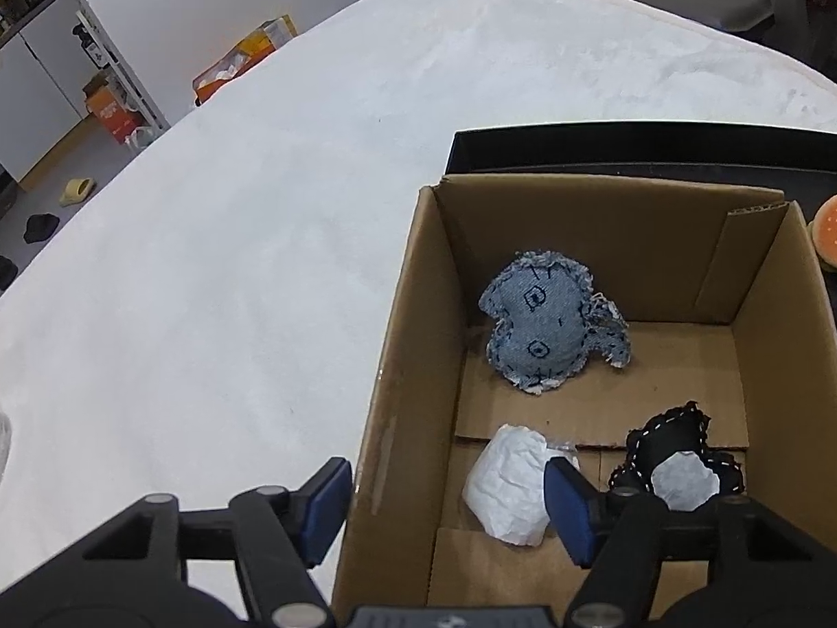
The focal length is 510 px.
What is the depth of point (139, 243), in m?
0.440
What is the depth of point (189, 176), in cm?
47.7
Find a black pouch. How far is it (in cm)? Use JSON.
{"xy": [680, 468], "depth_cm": 19.5}
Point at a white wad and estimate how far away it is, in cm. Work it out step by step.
Position in the image: (511, 496)
Opposite edges: (490, 536), (542, 435)
Size in the image = sqrt((542 - 490)**2 + (536 - 435)**2) = 114 px
Physical size ~ 4.6 cm
Distance = focal length * physical size / size in the image = 510 * 4.6 / 114 = 20.6 cm
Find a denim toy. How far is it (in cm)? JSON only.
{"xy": [542, 328], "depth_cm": 22.5}
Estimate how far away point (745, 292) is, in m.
0.215
